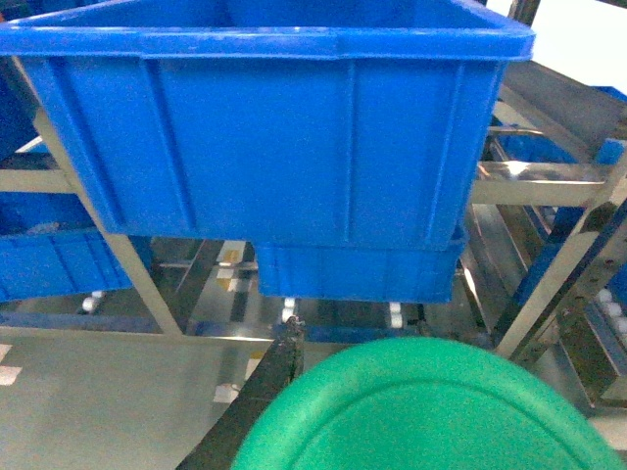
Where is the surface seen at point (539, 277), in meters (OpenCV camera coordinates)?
(0.353, 0.052, 0.625)

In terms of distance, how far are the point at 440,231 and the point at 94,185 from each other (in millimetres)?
280

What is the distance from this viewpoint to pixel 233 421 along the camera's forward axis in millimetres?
71

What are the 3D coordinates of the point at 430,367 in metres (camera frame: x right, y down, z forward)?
(0.023, 0.025, 0.079)

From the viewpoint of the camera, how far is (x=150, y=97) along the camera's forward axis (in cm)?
26.4

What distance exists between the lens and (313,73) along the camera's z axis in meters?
0.246

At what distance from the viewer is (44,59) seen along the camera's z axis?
252 mm

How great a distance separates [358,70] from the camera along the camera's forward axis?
242 millimetres

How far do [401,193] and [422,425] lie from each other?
23.8 centimetres

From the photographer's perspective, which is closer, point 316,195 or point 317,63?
point 317,63

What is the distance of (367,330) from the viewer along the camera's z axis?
79.4cm

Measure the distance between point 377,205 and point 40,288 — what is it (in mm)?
849

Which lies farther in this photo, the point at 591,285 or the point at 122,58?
the point at 591,285

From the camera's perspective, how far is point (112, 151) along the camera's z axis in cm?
30.1

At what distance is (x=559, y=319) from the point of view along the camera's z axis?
2.446 ft

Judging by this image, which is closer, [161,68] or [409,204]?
[161,68]

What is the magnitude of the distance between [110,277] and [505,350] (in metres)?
0.833
